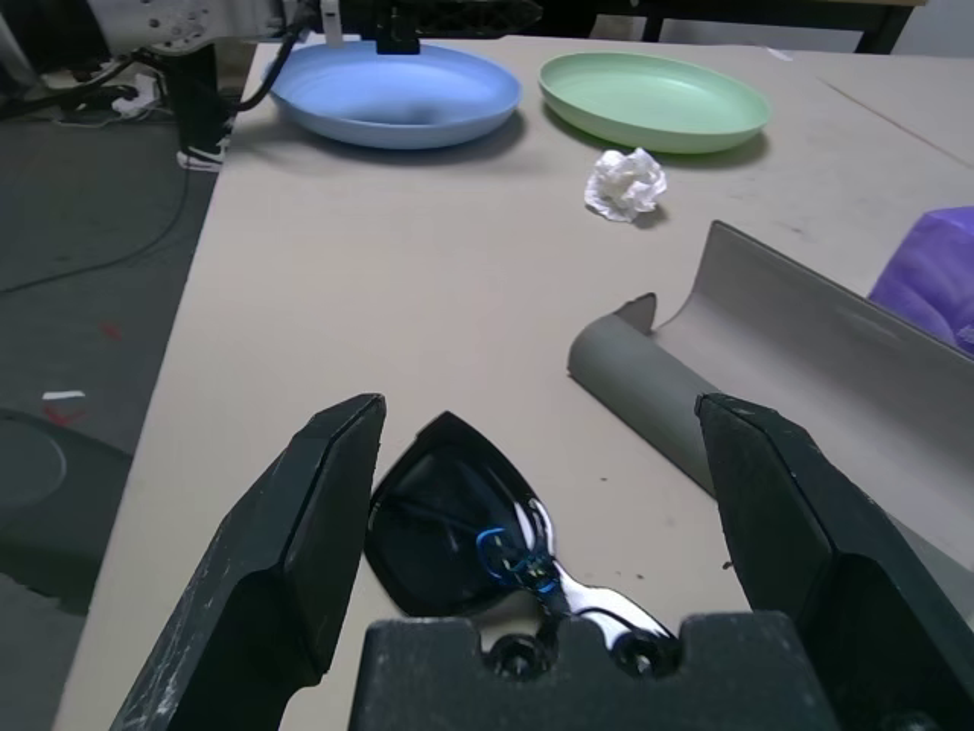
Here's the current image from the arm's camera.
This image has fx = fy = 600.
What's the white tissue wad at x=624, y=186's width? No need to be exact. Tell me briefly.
Best guess: 4 cm.
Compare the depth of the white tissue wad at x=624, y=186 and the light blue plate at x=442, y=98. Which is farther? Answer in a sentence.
The light blue plate is further.
